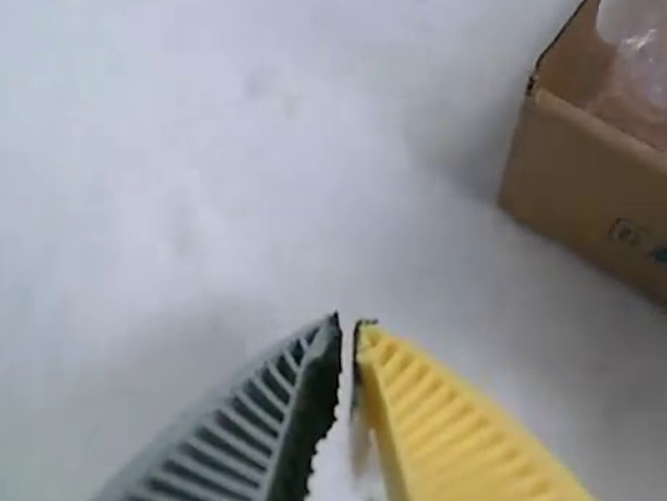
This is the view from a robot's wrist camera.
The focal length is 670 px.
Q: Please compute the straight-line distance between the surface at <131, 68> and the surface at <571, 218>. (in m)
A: roughly 0.153 meters
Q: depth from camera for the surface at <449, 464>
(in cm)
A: Roughly 9.6 centimeters from the viewpoint.
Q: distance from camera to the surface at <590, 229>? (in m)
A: Approximately 0.174 meters.
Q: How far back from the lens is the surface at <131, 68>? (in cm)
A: 23.2 centimeters, roughly.
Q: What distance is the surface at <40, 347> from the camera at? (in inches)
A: Its depth is about 7.6 inches.
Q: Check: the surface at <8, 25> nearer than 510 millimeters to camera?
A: yes
